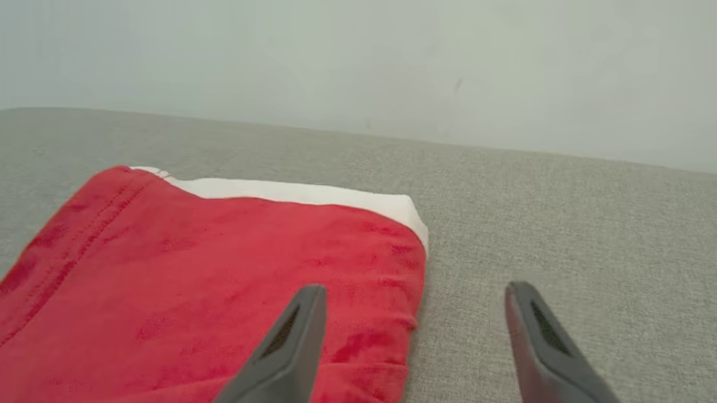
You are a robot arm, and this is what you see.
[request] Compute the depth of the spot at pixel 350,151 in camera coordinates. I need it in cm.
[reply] approx. 36 cm
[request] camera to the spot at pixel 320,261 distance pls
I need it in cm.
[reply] approx. 19 cm
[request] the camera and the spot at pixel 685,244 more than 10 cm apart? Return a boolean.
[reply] true
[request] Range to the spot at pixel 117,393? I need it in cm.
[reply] approx. 16 cm
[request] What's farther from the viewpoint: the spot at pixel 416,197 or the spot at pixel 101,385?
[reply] the spot at pixel 416,197
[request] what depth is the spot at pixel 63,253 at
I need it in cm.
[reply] approx. 20 cm
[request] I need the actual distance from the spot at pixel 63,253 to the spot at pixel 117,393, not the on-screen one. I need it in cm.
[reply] approx. 7 cm
